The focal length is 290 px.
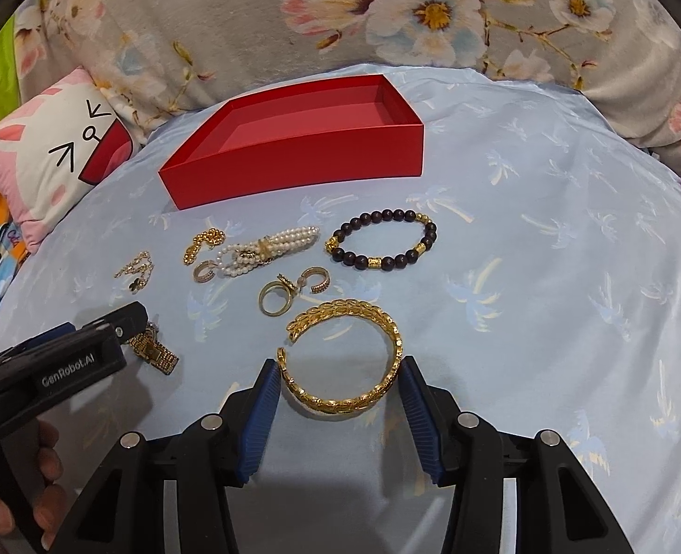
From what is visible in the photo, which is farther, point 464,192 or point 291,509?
point 464,192

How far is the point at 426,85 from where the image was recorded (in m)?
0.368

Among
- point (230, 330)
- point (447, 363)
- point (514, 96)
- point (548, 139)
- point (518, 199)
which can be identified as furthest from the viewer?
point (514, 96)

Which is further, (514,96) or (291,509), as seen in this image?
(514,96)

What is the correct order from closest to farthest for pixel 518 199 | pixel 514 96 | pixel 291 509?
pixel 291 509 → pixel 518 199 → pixel 514 96

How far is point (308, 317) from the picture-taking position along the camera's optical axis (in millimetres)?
150

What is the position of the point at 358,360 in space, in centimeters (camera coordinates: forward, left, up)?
(13.5, -0.9, -4.0)

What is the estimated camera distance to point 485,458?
5.5 centimetres

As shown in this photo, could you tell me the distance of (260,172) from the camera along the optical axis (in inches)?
9.19

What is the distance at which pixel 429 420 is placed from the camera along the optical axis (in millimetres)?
74

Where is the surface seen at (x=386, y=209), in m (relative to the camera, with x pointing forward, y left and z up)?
(0.199, -0.032, 0.048)

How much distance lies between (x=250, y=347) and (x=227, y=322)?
2.4cm

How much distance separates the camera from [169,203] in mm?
274

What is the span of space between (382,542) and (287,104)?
0.496 m

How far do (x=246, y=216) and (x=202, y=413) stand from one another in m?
0.159

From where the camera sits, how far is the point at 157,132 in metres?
0.520

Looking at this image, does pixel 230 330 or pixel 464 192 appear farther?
pixel 464 192

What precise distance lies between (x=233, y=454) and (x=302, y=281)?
0.115m

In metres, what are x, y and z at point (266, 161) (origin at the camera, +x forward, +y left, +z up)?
(0.225, 0.062, 0.097)

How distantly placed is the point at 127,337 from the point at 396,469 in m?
0.152

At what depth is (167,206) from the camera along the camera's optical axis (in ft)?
0.885

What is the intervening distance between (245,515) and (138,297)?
0.567 feet

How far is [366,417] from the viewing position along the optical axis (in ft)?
0.379
